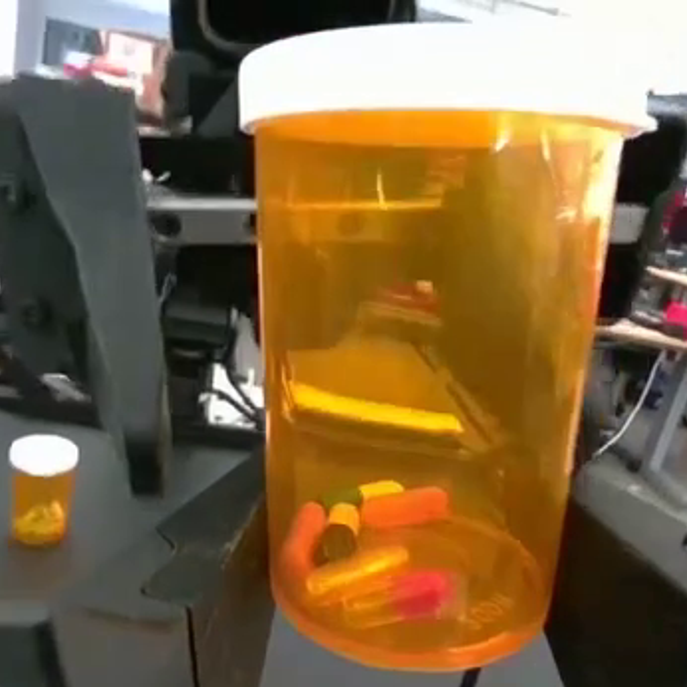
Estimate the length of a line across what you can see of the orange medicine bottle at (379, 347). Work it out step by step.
Actual size ~ 4.0 cm
Edges: (263, 347), (590, 347)
Apparent size = 590 - 263 = 327 px
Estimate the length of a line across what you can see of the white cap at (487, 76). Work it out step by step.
Actual size ~ 4.5 cm
Edges: (241, 75), (646, 77)
Apparent size = sqrt((646 - 241)**2 + (77 - 75)**2) = 405 px
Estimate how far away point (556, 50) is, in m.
0.06
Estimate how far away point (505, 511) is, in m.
0.08
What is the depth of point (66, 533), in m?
0.48
